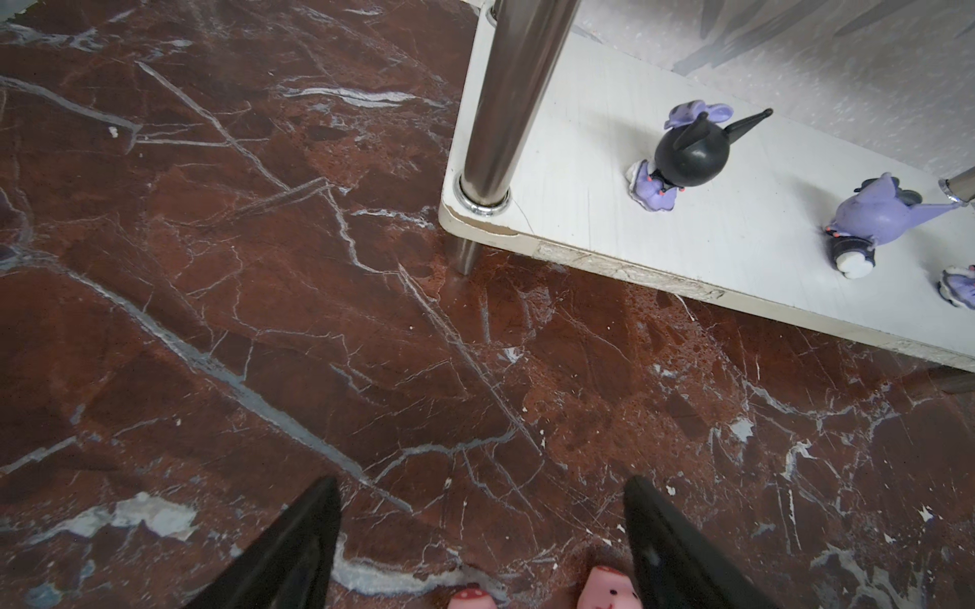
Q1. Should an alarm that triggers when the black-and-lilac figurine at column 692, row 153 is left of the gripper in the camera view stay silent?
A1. Yes

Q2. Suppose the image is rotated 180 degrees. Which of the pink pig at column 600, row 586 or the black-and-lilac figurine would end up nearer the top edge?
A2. The pink pig

